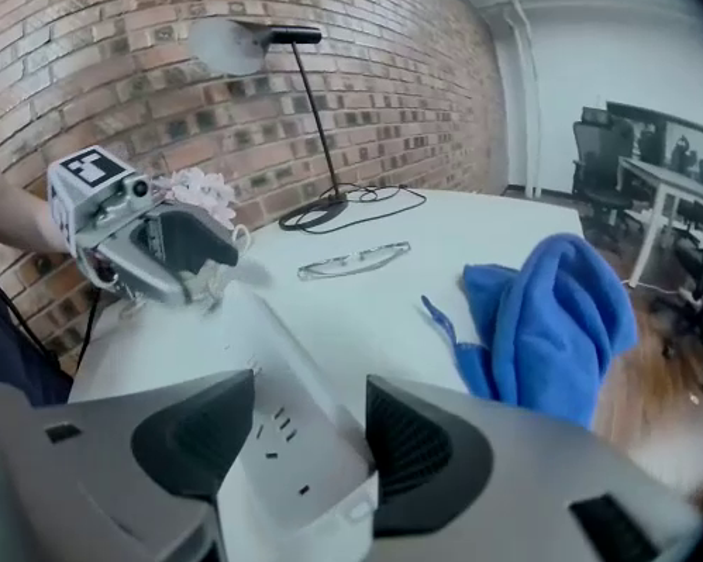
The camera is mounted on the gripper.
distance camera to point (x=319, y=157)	558 mm
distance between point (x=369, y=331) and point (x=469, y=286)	100 mm
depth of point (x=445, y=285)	216 mm
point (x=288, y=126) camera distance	459 mm
